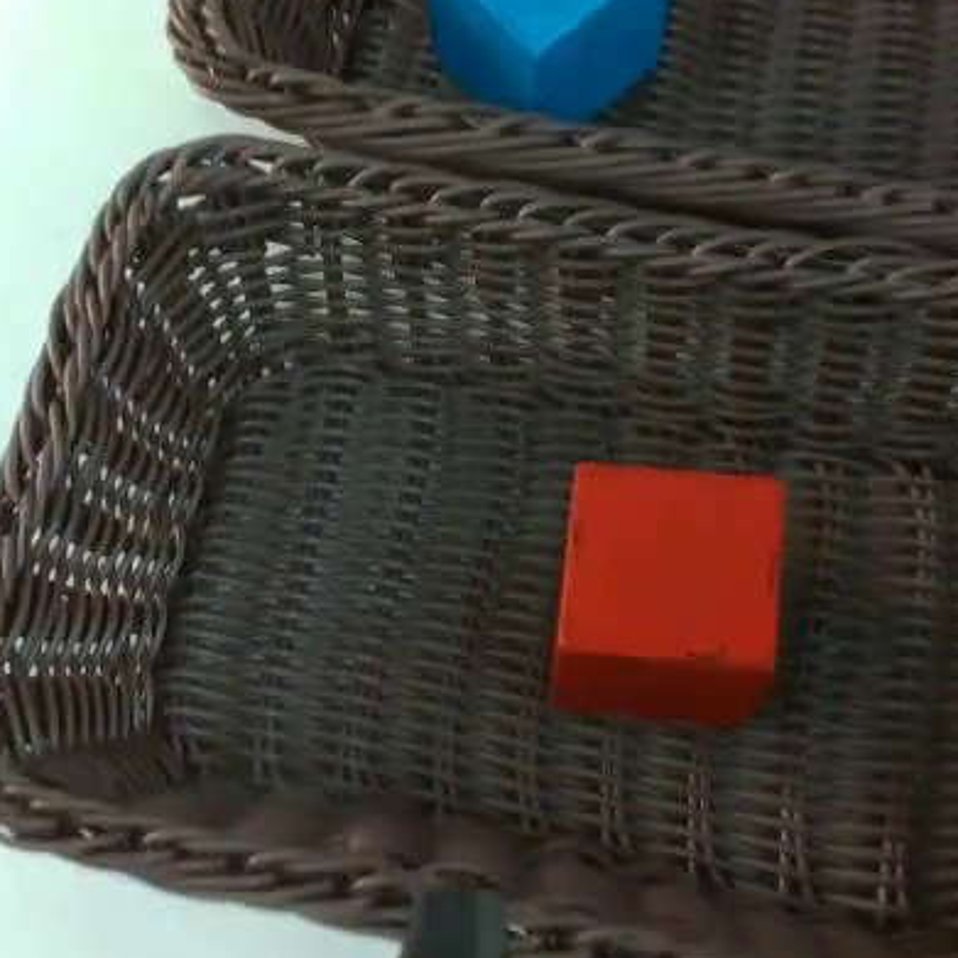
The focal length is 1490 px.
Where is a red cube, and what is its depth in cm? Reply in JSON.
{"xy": [667, 594], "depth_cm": 34.1}
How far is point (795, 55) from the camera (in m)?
0.451
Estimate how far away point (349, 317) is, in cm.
41.4
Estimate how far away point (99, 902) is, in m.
0.386
